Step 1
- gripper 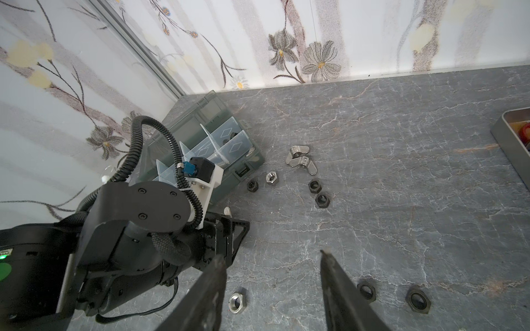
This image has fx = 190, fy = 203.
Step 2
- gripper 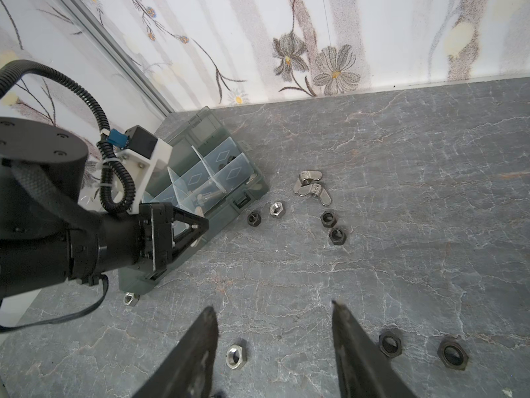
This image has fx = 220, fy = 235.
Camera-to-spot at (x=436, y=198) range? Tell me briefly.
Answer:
Looks like 290 mm.
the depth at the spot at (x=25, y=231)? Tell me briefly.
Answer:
Estimated at 158 mm.
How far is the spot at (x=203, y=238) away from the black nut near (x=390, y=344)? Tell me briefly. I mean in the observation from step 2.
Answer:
304 mm
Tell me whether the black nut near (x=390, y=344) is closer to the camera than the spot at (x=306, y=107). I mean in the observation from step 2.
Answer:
Yes.
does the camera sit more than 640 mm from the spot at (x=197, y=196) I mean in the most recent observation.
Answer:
No.
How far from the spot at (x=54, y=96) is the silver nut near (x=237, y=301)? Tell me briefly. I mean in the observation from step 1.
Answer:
Somewhere around 688 mm.
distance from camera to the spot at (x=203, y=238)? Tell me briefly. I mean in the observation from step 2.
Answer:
Somewhere near 404 mm.
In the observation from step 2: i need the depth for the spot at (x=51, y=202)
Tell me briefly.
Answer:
Approximately 152 mm.
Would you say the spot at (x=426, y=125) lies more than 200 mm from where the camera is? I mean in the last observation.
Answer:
Yes.
